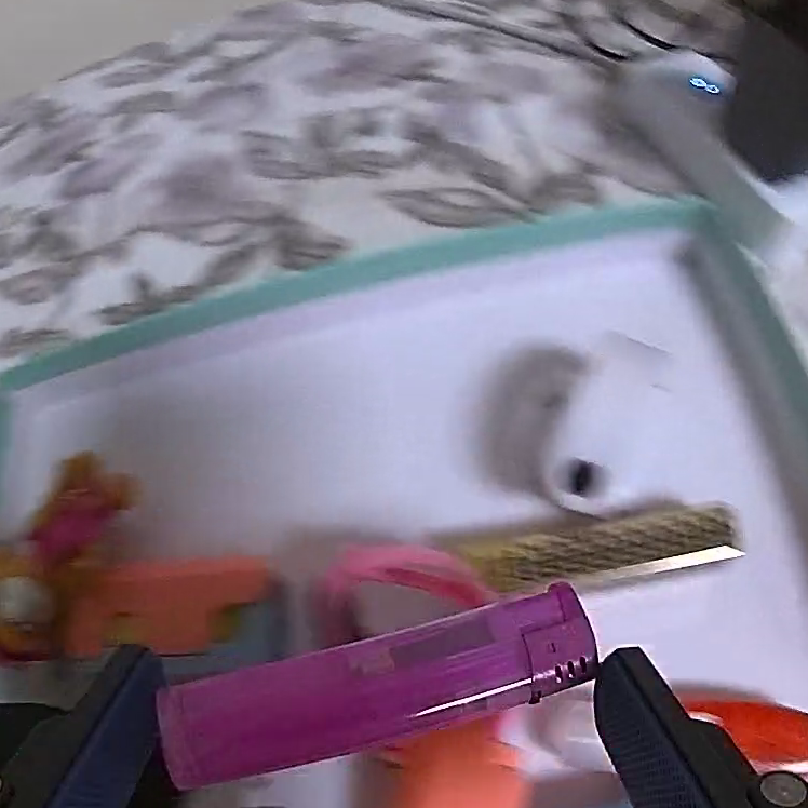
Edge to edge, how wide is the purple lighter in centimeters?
around 1.9 cm
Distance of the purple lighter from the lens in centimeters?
around 10.8 cm
